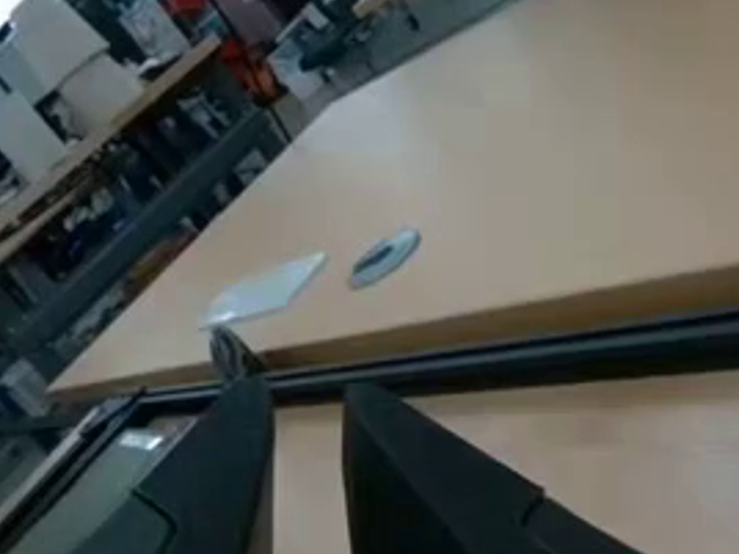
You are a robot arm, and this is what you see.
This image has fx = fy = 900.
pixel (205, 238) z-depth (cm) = 129.2
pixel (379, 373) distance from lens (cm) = 55.6
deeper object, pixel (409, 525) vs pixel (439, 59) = pixel (439, 59)
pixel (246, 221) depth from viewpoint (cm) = 121.1
